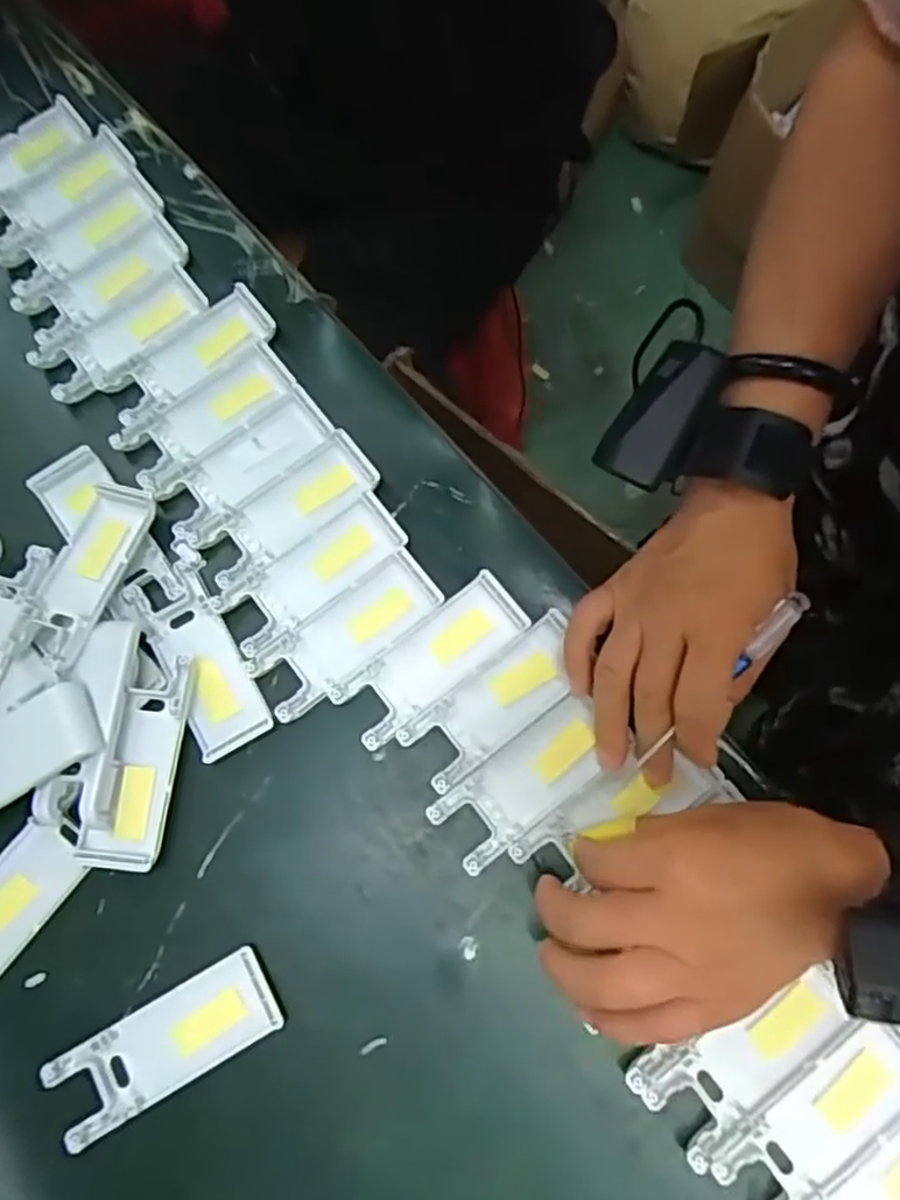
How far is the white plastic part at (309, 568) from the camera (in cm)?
41.3
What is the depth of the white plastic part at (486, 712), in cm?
39.3
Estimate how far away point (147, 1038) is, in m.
0.352
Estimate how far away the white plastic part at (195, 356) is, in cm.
45.4
